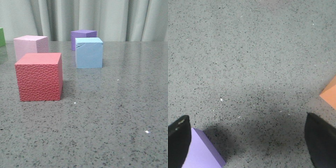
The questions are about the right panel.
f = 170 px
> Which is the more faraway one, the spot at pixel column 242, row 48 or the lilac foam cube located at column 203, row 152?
The spot at pixel column 242, row 48
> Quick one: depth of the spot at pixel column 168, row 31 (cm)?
32.2 cm
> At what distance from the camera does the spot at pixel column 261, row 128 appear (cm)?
27.6 cm
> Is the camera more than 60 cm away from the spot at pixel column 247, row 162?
No
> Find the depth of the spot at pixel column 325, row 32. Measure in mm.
348 mm
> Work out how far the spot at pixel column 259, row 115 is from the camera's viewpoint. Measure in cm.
28.2 cm
